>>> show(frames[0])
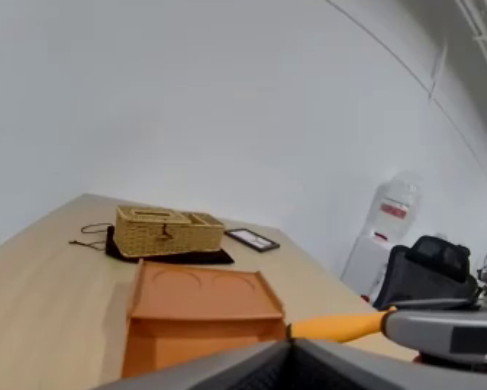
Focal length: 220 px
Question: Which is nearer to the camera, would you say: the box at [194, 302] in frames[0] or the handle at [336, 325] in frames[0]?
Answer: The handle is in front.

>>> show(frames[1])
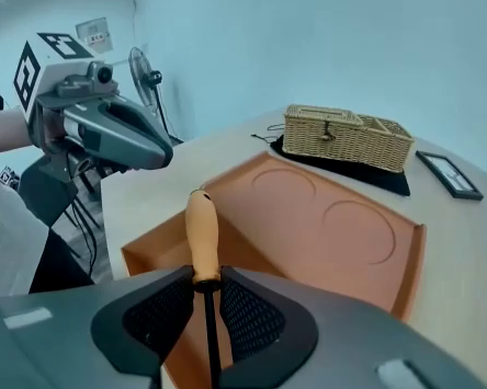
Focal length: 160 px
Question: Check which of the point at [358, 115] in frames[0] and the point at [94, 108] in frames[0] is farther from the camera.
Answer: The point at [358, 115] in frames[0] is the more distant one.

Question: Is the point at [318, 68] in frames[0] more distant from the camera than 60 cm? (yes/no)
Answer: Yes

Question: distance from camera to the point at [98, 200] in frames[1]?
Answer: I'd estimate 138.2 cm.

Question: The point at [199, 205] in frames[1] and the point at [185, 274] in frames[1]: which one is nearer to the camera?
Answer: The nearer one is the point at [185, 274] in frames[1].

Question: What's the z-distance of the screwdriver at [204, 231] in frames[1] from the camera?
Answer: I'd estimate 12.4 cm.

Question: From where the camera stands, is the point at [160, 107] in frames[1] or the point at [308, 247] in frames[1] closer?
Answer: The point at [308, 247] in frames[1] is the nearer one.

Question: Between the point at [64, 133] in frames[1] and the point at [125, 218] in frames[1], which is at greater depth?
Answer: I'd go with the point at [125, 218] in frames[1].

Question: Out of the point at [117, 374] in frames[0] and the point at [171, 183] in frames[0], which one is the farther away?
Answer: the point at [171, 183] in frames[0]

